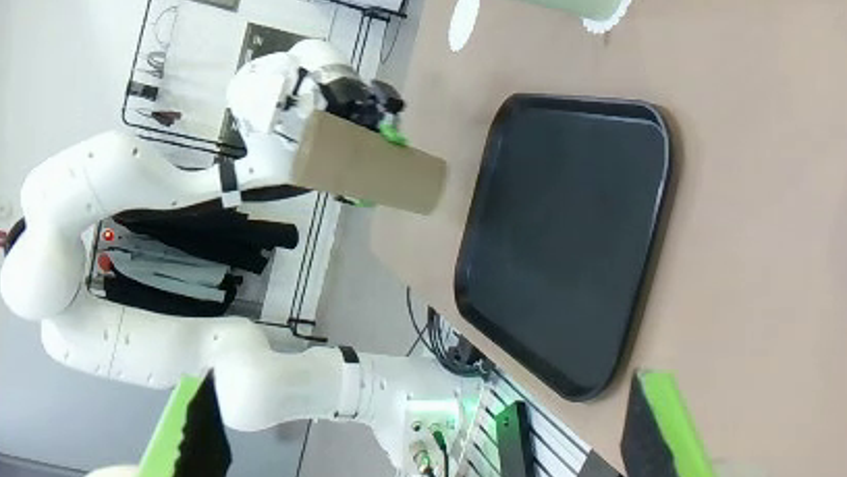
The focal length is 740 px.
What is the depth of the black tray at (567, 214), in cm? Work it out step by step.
Actual span ≈ 26.5 cm
Opposite edges: (529, 367), (594, 99)
Span in pixels = √((594 − 529)² + (367 − 99)²) = 276 px
Depth = focal length × actual span ÷ span in pixels = 740 × 26.5 ÷ 276 = 71.1 cm
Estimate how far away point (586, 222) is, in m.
0.666
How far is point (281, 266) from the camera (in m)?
4.731
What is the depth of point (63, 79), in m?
4.274
